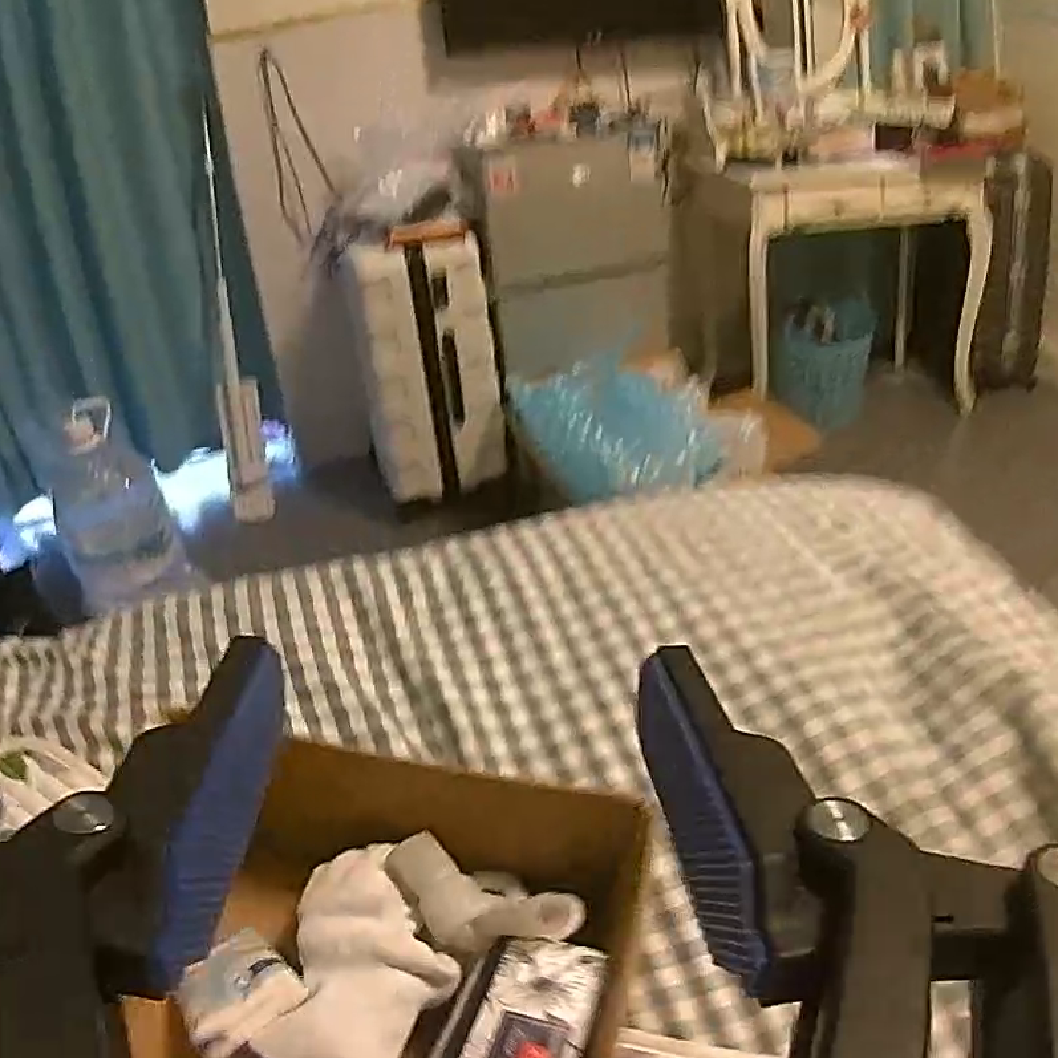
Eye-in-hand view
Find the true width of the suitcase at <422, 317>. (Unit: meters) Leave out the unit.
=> 0.279
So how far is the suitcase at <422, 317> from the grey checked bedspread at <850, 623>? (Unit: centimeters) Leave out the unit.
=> 127.9
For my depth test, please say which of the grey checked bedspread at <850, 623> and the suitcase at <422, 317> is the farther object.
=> suitcase
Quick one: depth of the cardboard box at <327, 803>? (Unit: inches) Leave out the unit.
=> 13.2
